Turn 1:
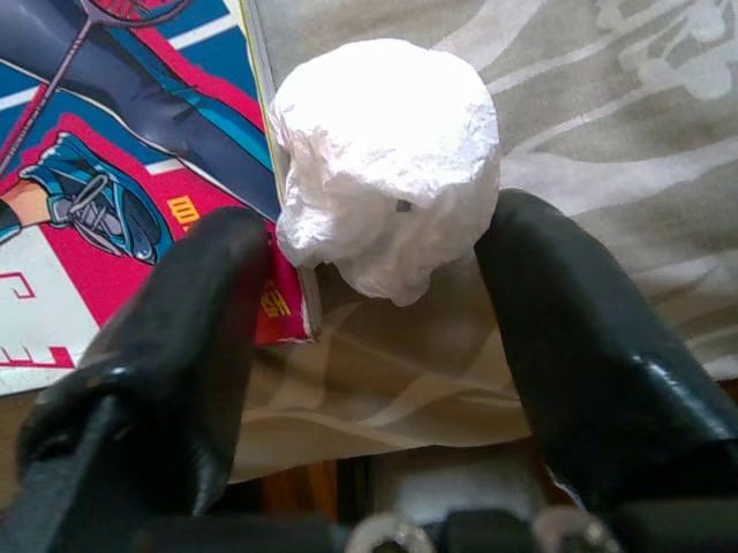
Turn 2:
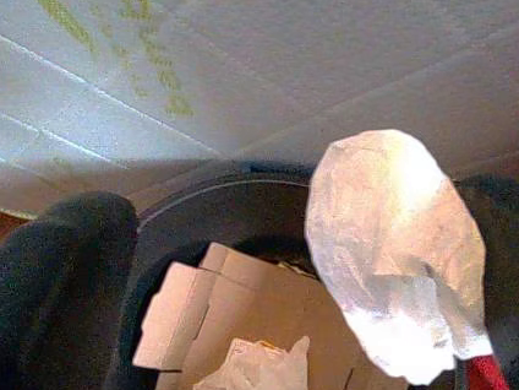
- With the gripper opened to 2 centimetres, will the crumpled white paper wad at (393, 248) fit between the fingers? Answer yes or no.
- No
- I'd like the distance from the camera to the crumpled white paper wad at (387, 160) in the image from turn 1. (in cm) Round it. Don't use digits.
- Seven centimetres
